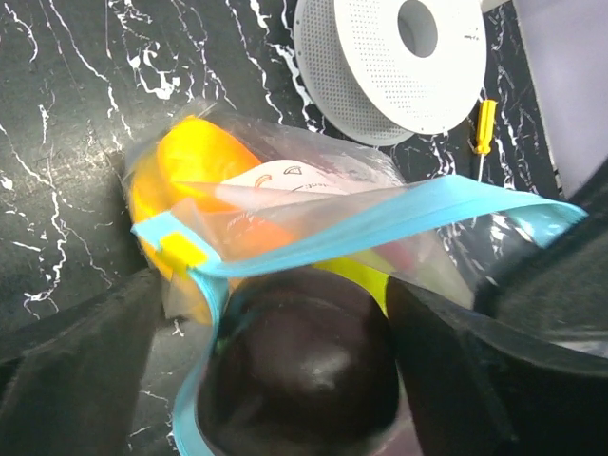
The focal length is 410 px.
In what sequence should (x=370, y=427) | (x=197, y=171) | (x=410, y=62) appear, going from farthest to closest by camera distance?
1. (x=410, y=62)
2. (x=197, y=171)
3. (x=370, y=427)

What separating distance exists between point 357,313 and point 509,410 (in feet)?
0.196

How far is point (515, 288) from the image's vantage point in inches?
4.02

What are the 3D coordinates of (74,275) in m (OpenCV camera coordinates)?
(-0.168, 0.035, 0.289)

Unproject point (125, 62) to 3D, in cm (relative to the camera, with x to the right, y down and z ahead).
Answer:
(-13.9, -12.9, 31.0)

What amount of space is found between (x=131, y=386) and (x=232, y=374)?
1.18 inches

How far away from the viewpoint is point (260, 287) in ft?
0.443

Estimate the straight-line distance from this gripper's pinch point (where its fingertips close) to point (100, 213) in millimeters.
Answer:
208

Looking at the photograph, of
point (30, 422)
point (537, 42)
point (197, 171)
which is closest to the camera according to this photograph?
point (30, 422)

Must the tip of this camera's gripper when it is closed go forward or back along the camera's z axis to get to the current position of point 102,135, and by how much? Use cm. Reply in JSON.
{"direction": "forward", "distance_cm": 15.2}

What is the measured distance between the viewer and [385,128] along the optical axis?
413mm

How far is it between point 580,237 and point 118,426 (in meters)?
0.126

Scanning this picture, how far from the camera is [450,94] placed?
0.415 m

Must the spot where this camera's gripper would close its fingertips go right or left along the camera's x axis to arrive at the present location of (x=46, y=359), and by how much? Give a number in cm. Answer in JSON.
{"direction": "left", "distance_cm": 3.6}

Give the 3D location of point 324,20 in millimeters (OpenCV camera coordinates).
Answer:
(18, -189, 376)

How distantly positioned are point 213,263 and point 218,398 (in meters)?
0.044

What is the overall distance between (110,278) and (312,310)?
0.233m

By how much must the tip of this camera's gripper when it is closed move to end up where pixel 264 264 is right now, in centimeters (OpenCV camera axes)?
(-0.1, -0.8, -1.9)

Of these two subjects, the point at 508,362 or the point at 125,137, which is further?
the point at 125,137

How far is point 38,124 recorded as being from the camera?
0.911 ft

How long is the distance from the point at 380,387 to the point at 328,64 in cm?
32.7

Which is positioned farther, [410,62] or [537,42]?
[537,42]

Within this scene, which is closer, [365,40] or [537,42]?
[365,40]

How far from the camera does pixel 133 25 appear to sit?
31.4 cm

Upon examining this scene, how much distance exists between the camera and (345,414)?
0.373 feet

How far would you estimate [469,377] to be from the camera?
8.7 cm

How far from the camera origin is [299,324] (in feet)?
0.393
